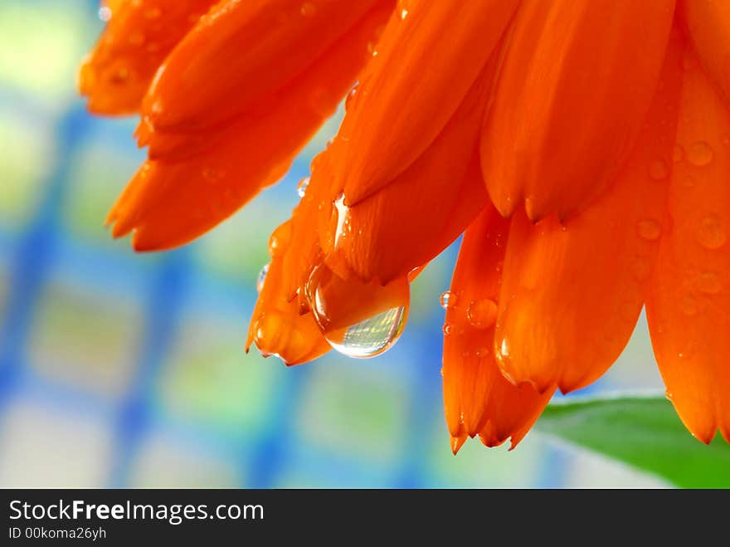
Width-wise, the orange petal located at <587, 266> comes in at 0.6 centimetres.
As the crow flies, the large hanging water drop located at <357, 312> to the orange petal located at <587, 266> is 1.1 centimetres.
